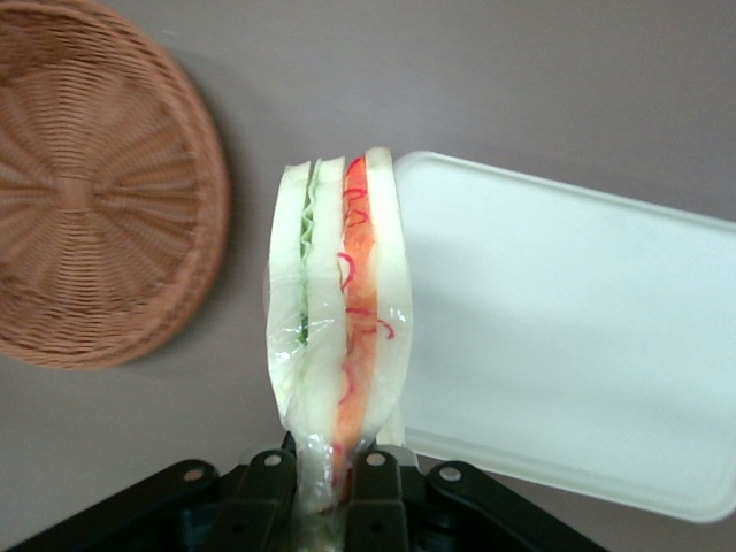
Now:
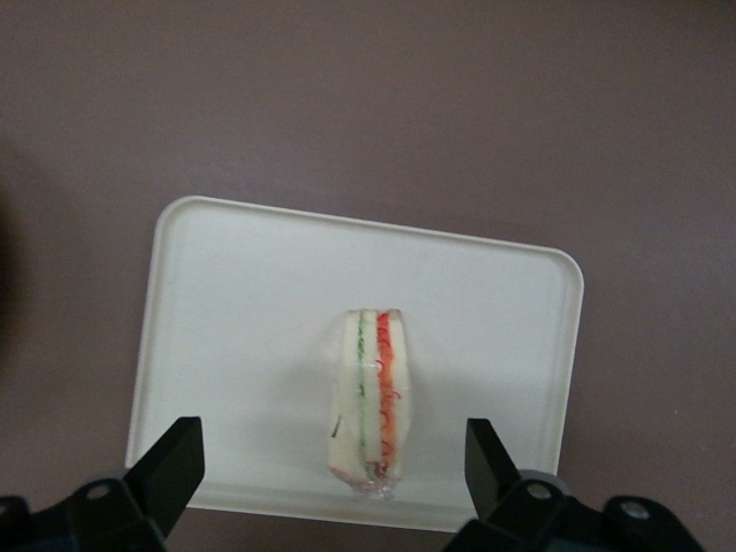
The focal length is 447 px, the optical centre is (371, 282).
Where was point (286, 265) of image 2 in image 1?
[505, 227]
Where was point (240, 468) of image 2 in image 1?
[433, 416]
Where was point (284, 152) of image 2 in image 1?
[519, 106]
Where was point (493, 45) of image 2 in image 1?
out of view
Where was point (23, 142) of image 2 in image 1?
[258, 80]
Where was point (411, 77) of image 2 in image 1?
[678, 23]
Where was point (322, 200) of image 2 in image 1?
[551, 162]
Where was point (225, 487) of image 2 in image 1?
[418, 430]
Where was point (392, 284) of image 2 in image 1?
[612, 258]
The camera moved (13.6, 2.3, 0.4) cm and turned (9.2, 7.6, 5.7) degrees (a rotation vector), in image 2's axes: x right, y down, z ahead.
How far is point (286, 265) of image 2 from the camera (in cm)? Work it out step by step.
Match in image 1: (505, 227)
Lens distortion: small
With the camera's turn undone = (505, 227) rotated by (-9.2, -7.6, -5.7) degrees = (439, 290)
Disparity in x = 439 - 286 = 153 px
Pixels from centre = 439 - 371 = 68 px
Depth = (focal length * move right - pixels from centre * move ahead) / disparity = (447 * 13.6 - 68 * 0.4) / 153 = (6079.2 - 27.2) / 153 = 6052 / 153 = 39.6 cm
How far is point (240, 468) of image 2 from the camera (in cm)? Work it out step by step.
Match in image 1: (433, 416)
Lens distortion: small
With the camera's turn undone = (433, 416) rotated by (-9.2, -7.6, -5.7) degrees = (393, 492)
Disparity in x = 393 - 240 = 153 px
Pixels from centre = 393 - 371 = 22 px
Depth = (focal length * move right - pixels from centre * move ahead) / disparity = (447 * 13.6 - 22 * 0.4) / 153 = (6079.2 - 8.8) / 153 = 6070.4 / 153 = 39.7 cm
